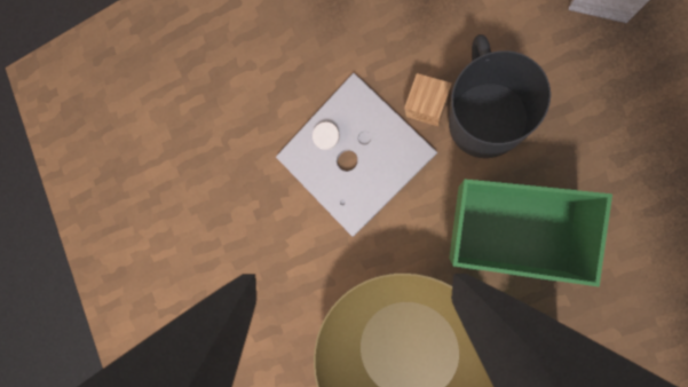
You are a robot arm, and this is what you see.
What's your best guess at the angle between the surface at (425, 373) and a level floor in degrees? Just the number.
0
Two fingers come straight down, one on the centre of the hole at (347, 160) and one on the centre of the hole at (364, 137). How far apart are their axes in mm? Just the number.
31
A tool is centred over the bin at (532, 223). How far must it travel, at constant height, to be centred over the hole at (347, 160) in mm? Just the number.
188
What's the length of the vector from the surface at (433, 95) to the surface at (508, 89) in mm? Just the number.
83
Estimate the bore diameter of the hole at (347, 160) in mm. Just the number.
25
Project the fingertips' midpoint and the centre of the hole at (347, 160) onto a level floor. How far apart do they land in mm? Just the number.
112
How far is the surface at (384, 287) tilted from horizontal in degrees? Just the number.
54
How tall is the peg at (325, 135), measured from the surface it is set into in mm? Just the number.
8
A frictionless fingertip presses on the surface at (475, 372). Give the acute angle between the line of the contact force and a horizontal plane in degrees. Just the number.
41
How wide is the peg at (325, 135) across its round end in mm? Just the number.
29
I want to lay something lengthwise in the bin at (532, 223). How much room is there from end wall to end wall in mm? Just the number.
110
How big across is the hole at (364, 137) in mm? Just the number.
15
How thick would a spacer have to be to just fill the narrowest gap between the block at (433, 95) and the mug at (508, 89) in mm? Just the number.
6
